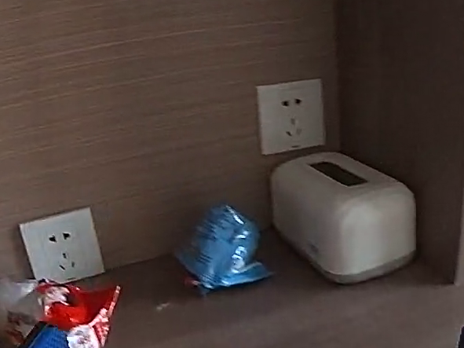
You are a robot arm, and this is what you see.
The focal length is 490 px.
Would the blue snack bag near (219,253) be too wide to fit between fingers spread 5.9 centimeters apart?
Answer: Yes.
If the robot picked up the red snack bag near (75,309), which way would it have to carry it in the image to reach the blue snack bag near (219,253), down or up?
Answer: up
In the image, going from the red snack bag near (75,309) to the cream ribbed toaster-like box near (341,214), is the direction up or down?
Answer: up
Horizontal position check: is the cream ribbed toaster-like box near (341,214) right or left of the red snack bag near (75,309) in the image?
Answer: right
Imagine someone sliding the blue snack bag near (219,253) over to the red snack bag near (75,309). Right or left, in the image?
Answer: left
